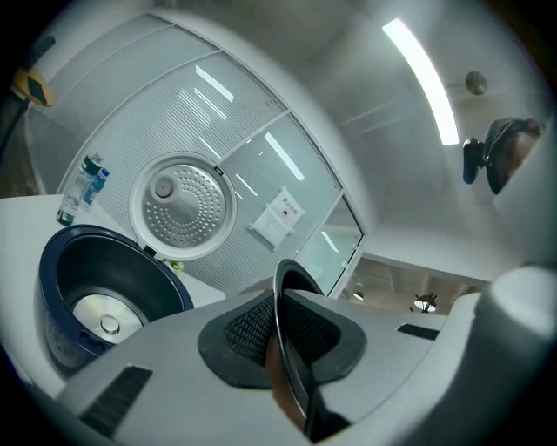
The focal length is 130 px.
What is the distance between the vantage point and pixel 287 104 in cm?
112.2

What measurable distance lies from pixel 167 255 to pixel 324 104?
7.311 feet

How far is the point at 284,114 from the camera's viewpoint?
1.122m

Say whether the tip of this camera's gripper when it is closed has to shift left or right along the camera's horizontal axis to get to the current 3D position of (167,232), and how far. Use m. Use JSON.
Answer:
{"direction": "left", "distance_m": 0.279}

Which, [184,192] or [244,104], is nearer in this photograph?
[184,192]

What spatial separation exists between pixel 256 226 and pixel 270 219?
0.140 metres

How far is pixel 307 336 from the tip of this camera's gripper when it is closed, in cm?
4.5

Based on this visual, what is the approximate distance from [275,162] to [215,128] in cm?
59.3

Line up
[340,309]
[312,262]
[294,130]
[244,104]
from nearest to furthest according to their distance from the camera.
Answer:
[340,309] → [244,104] → [294,130] → [312,262]

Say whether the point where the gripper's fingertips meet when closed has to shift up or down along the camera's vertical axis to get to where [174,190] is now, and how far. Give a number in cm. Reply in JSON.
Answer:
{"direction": "up", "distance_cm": 13.7}

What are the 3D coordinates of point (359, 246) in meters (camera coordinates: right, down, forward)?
(1.304, 0.342, 1.899)

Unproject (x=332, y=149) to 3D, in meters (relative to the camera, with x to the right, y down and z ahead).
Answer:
(0.703, -0.957, 1.467)

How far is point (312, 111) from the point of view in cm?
129.5

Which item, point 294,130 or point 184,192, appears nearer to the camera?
point 184,192

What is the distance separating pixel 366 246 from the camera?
1937 mm

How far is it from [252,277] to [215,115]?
4.777ft

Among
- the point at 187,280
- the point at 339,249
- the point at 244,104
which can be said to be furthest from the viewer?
the point at 339,249

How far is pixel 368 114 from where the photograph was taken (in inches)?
48.16

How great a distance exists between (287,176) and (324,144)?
718 mm

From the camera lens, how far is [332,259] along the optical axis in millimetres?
1778

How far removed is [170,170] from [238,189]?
781 millimetres

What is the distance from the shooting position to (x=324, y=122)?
1384 millimetres

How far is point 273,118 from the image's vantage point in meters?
1.092

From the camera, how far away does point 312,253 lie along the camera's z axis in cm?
158.5

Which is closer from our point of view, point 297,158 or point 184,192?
point 184,192

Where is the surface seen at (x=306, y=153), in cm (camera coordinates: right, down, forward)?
(31.5, -76.4, 129.8)

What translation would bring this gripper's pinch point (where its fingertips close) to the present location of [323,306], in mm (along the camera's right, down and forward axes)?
(22, 0, -35)
